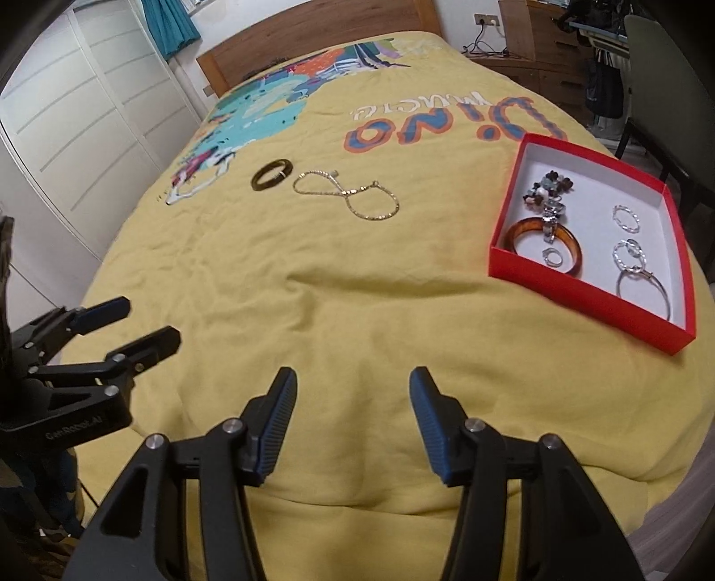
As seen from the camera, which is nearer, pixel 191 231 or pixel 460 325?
pixel 460 325

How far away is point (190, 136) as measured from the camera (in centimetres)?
146.8

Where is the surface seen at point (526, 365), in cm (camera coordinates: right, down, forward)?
(11.7, 4.4, 15.6)

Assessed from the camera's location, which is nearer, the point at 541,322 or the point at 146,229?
the point at 541,322

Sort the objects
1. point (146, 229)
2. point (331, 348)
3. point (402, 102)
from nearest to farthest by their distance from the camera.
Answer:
1. point (331, 348)
2. point (402, 102)
3. point (146, 229)

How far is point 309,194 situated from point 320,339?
0.672 ft

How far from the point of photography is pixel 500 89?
1.344 ft

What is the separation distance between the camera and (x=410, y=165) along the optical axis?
30.8cm

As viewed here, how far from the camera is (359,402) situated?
17.1 centimetres

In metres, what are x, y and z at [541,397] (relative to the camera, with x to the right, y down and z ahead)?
(0.124, 0.064, 0.141)

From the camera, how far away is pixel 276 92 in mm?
938

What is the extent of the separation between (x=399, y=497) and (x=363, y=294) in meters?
0.16

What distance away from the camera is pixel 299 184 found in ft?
1.16

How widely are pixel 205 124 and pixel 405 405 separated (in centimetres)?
169.3

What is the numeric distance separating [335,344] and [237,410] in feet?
0.33

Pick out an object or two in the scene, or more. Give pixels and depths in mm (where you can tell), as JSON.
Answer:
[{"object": "amber bangle", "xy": [543, 238]}, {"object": "red box", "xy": [581, 295], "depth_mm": 147}, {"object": "dark bangle", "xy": [271, 174]}, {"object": "gold chain", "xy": [349, 193]}]

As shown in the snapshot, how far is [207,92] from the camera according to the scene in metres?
1.41

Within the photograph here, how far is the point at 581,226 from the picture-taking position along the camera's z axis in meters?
0.19
